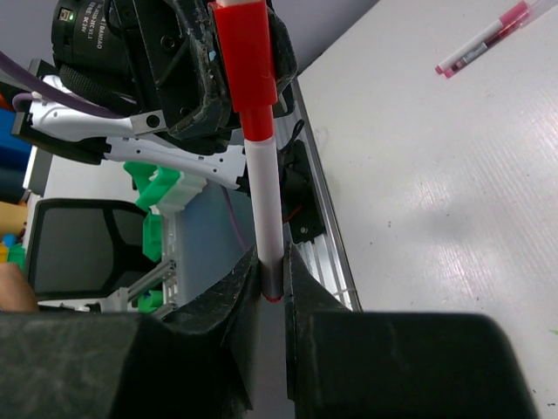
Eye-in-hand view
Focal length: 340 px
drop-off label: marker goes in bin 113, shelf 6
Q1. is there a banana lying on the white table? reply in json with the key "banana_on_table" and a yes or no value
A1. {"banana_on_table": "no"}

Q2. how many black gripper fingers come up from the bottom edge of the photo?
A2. there are two black gripper fingers.

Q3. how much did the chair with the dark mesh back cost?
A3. can't tell from the photo

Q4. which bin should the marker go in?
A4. the marker should go in bin 113.

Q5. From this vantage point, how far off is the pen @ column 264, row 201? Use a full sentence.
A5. The depth of the pen @ column 264, row 201 is 106 mm.

